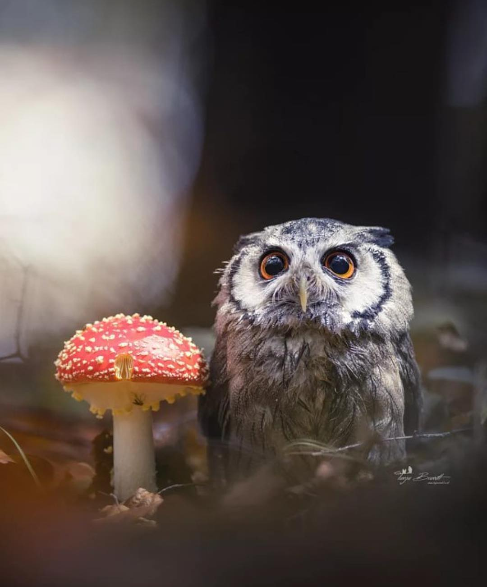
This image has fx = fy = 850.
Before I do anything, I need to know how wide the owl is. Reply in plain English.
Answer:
It measures about 5.3in.
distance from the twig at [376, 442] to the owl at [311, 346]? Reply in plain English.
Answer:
It's about 3.0in.
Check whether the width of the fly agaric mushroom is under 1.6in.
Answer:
no
